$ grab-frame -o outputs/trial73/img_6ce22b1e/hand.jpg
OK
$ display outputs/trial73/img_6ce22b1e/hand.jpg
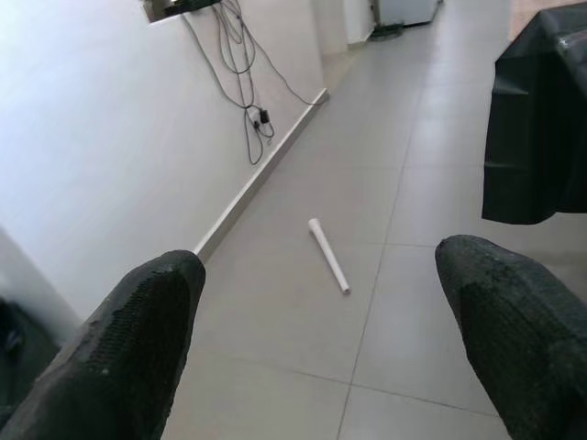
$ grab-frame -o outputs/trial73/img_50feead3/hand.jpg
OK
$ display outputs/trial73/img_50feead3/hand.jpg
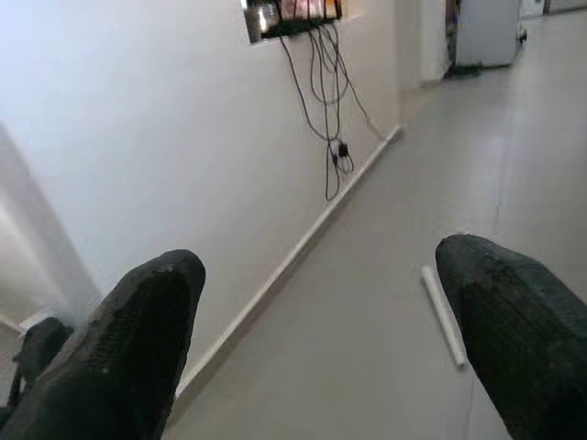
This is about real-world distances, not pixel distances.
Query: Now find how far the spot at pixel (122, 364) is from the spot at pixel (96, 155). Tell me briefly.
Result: About 78.6 cm apart.
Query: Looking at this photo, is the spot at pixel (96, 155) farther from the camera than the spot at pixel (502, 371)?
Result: Yes.
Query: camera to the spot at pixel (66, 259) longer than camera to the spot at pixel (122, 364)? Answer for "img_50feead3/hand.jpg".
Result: Yes.
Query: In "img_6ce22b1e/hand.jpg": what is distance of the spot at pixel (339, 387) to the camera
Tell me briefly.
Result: Roughly 94.6 cm from the viewpoint.
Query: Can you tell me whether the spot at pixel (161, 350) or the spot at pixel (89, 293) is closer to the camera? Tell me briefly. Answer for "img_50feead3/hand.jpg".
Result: That would be the spot at pixel (161, 350).
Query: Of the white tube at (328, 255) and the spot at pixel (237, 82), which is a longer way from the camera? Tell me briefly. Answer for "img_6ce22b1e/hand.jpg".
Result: The spot at pixel (237, 82).
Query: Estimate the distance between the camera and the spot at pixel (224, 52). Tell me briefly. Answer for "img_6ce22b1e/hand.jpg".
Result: The camera is 144.7 cm from the spot at pixel (224, 52).
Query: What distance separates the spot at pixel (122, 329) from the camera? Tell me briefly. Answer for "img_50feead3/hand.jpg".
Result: I'd estimate 6.7 cm.
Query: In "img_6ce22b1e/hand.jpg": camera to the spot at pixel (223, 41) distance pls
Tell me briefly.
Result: Roughly 143.8 cm.
